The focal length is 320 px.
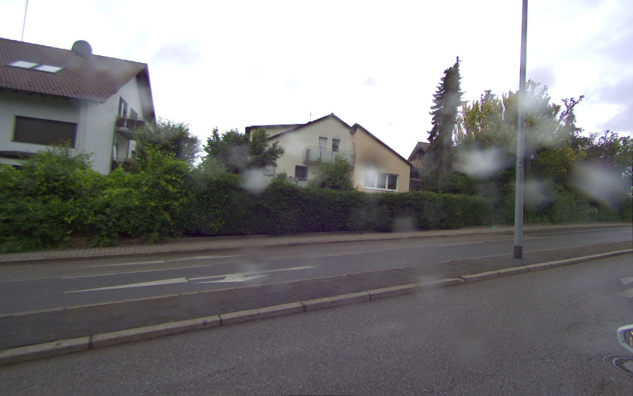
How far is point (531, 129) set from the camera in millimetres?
25218

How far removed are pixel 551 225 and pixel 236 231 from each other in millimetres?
24025

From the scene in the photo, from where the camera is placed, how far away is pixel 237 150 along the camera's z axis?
23826 millimetres

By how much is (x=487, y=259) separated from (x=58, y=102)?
2227 centimetres

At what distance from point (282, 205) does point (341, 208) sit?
3.43 metres

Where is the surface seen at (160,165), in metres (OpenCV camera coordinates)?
(-6.26, -1.33, 12.85)

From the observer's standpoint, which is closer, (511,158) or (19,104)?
(511,158)

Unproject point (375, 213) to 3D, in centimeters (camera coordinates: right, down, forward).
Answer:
(314, 71, 1806)

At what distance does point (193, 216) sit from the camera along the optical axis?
12974 millimetres

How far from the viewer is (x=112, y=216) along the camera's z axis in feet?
37.9

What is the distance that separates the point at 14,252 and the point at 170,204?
15.1 ft

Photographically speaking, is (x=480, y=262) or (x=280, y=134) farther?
(x=280, y=134)

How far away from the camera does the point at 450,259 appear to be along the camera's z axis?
320 inches

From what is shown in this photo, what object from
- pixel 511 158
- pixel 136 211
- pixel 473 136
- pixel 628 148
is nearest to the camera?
pixel 511 158

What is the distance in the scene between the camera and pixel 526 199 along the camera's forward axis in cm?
2714

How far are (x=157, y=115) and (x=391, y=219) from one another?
13.4m

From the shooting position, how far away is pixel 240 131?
79.6 ft

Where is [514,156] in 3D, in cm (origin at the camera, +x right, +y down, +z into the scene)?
(538, -115, 893)

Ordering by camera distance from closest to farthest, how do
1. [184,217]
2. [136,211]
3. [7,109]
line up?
[136,211] < [184,217] < [7,109]

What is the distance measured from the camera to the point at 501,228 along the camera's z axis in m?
21.5

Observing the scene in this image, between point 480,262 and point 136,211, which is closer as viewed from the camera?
point 480,262

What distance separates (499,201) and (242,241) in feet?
67.9

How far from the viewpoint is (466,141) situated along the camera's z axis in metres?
29.8
